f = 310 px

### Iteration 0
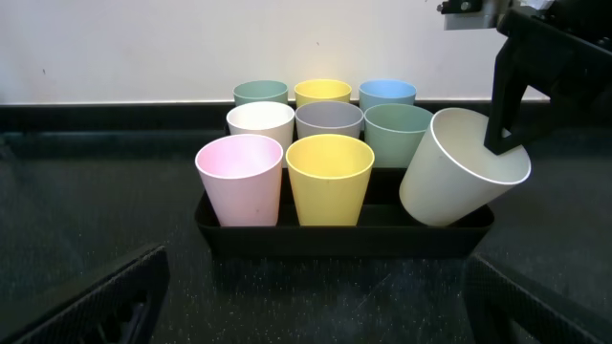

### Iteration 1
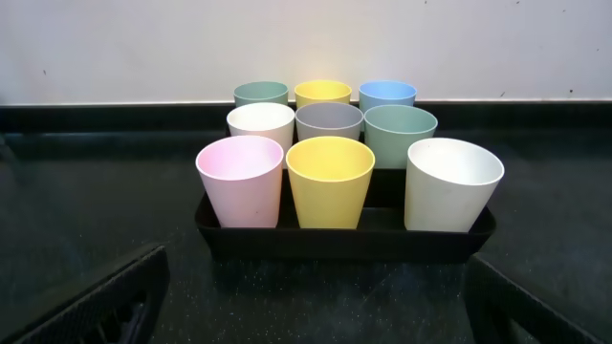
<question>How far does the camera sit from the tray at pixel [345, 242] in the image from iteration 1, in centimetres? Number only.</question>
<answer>26.7</answer>
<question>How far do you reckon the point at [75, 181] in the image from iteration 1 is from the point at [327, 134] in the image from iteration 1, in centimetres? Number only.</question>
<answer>33.6</answer>
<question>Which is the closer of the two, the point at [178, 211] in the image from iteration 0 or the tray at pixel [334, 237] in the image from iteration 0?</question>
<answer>tray at pixel [334, 237] in the image from iteration 0</answer>
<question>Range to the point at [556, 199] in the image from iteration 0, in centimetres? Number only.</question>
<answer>34.9</answer>
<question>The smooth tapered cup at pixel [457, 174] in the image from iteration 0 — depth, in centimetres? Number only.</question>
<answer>22.2</answer>
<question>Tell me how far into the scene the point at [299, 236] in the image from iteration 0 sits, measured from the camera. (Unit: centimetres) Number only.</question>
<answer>26.4</answer>
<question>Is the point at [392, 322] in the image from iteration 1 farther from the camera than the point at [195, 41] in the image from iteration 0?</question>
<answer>no</answer>
